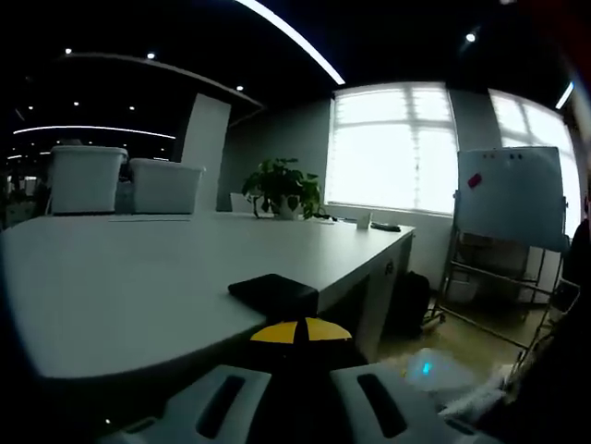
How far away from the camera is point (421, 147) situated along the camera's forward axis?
194.7 centimetres

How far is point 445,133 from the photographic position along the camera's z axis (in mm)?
1713

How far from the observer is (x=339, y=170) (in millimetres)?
2720

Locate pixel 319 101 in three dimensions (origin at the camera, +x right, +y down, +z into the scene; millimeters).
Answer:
(309, -2080, 2865)

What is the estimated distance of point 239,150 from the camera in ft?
13.231

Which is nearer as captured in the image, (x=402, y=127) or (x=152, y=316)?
(x=152, y=316)

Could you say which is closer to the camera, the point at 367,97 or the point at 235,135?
the point at 367,97

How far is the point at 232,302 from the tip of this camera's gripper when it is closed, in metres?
0.048

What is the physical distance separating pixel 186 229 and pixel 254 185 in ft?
1.985

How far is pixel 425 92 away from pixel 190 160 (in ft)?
12.679

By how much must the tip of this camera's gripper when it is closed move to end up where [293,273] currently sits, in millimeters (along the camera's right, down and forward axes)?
(-7, 4, 78)

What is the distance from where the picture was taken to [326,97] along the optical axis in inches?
110.05

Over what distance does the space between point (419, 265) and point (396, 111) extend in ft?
6.697

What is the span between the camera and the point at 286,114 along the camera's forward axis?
3279 millimetres

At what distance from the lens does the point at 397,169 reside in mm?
2176

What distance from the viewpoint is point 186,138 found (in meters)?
2.708

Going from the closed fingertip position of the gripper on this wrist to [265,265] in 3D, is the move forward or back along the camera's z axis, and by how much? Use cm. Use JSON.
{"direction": "forward", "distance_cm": 9.6}

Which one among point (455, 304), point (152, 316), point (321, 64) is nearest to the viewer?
point (152, 316)

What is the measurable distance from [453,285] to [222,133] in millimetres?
4342

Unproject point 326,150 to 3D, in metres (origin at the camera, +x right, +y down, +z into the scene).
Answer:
(0.372, -1.093, 2.801)

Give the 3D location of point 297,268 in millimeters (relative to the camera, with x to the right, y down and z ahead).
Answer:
(-5, 54, 220)

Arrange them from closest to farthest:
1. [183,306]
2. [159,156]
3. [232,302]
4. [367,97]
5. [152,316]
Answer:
[152,316], [183,306], [232,302], [367,97], [159,156]

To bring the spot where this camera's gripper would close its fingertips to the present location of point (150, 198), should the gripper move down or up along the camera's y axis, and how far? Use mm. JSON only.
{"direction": "up", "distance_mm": 159}

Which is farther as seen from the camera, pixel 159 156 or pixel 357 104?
pixel 159 156

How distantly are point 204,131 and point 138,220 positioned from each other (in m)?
3.268

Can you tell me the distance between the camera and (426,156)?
1.917 meters

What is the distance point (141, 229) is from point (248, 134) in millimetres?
4131
